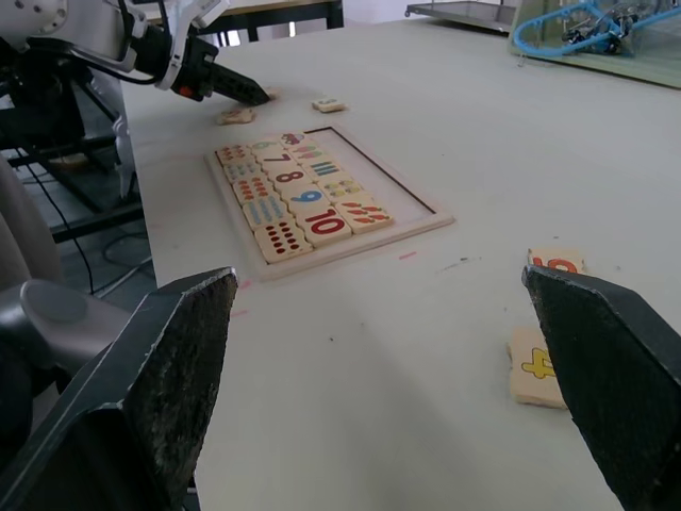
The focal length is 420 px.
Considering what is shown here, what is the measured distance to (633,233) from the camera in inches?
9.53

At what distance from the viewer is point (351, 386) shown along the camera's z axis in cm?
17.4

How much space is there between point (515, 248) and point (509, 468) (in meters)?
0.131

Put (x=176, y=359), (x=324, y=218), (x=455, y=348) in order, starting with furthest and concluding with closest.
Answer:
(x=324, y=218) → (x=455, y=348) → (x=176, y=359)

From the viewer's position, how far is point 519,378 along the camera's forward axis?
16.6cm

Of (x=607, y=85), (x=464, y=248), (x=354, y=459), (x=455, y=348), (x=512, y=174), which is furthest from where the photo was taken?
(x=607, y=85)

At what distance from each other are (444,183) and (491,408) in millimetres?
184

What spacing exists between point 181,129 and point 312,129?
0.143 metres

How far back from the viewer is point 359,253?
9.71 inches

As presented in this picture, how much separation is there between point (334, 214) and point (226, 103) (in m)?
0.301

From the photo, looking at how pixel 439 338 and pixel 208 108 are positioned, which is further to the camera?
pixel 208 108

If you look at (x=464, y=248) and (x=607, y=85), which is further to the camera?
(x=607, y=85)

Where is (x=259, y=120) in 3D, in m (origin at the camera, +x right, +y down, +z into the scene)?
(-0.085, -0.139, 0.442)

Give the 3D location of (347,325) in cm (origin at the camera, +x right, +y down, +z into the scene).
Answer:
(0.4, 3.5, 20.3)

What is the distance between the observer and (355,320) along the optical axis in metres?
0.204

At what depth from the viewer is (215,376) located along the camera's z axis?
0.086 m

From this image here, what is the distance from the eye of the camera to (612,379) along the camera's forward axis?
0.229 feet

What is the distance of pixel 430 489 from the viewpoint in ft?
0.456

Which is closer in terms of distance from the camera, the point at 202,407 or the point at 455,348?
the point at 202,407

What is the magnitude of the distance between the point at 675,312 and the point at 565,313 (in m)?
0.156

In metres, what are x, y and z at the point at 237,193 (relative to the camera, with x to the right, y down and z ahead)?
(-0.074, -0.043, 0.308)

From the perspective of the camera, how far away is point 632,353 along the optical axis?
65 millimetres

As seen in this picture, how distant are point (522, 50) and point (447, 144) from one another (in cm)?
28.7
